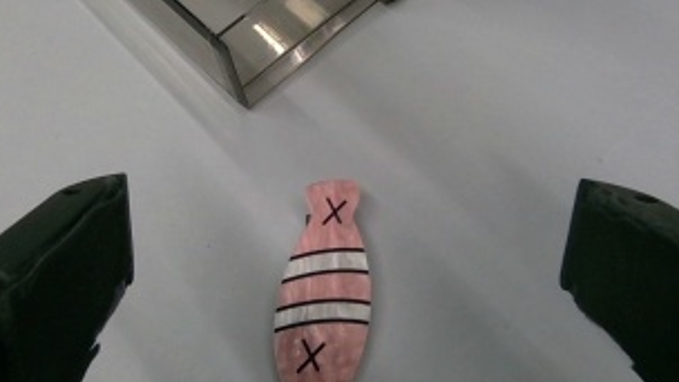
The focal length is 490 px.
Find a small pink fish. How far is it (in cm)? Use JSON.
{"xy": [322, 316], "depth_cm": 12.0}
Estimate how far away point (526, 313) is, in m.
0.118
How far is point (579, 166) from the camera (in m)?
0.136
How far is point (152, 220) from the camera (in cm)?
13.7
